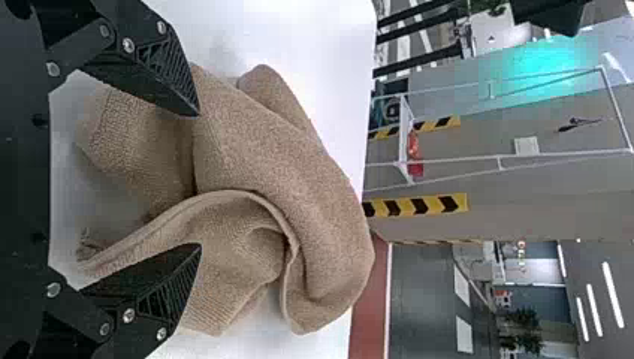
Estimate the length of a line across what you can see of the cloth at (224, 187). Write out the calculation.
True size ≈ 18.9 cm
Opposite edges: (223, 82), (226, 327)
Size in the image = √((226 − 223)² + (327 − 82)²) = 245 px
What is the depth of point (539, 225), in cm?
216.5
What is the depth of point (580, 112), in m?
1.926
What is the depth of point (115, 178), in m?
0.215
